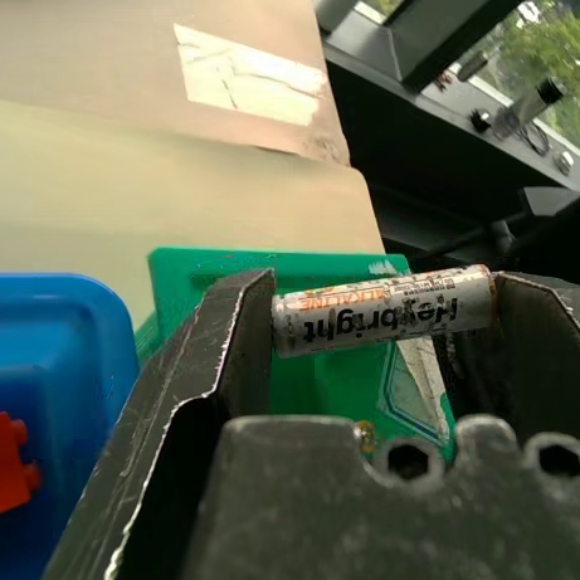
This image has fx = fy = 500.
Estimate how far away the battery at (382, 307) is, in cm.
11.3
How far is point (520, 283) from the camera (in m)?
0.097
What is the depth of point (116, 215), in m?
0.236
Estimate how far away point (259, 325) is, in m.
0.095
